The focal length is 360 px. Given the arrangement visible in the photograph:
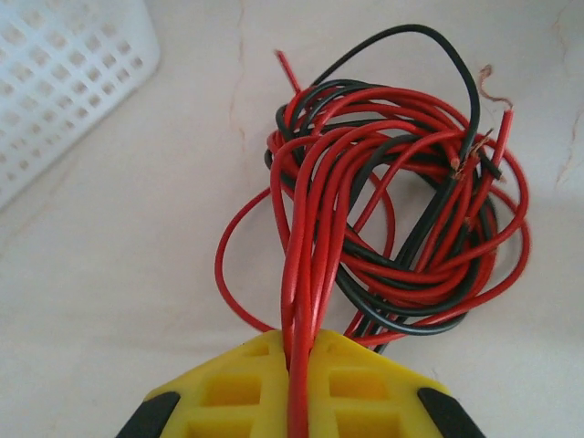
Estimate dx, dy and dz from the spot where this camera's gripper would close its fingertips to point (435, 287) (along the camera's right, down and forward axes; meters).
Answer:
(0.048, -0.011, 0.031)

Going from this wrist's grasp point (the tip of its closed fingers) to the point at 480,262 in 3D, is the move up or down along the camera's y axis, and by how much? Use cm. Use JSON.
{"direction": "up", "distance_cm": 1.9}

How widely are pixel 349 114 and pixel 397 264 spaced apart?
83mm

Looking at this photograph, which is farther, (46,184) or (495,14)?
(46,184)

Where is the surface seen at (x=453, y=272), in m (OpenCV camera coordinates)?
(0.057, 0.019, 0.127)

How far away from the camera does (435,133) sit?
134mm

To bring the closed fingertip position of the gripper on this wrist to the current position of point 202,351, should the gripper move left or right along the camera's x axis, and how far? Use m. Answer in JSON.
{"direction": "left", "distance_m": 0.042}

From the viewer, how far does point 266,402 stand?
6.1cm

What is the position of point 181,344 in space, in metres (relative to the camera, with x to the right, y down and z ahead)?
(-0.051, 0.058, 0.164)

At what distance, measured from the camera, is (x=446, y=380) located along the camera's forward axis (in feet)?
0.44

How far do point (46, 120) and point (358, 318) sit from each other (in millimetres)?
183

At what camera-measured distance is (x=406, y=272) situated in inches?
4.87

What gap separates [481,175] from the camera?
5.34 inches

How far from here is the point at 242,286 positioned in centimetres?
16.6

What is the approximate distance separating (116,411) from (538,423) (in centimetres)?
17.0

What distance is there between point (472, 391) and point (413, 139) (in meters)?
0.10

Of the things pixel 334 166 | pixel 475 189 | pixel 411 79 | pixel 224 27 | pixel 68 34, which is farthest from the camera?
pixel 224 27

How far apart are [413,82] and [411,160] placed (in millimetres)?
59

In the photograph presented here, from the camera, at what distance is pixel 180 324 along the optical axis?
16.7 centimetres

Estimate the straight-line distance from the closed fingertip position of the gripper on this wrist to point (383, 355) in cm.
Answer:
6.4

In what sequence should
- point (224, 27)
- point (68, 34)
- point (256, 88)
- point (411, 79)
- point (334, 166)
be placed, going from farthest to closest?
point (224, 27) > point (256, 88) > point (411, 79) > point (68, 34) > point (334, 166)

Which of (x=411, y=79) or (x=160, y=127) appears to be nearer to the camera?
(x=411, y=79)

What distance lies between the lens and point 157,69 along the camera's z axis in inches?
8.84

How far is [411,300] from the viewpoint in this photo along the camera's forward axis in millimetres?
124

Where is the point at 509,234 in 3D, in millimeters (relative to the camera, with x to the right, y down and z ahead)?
(80, 6, 132)

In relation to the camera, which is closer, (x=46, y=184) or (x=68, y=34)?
(x=68, y=34)

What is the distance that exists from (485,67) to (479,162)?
0.07 meters
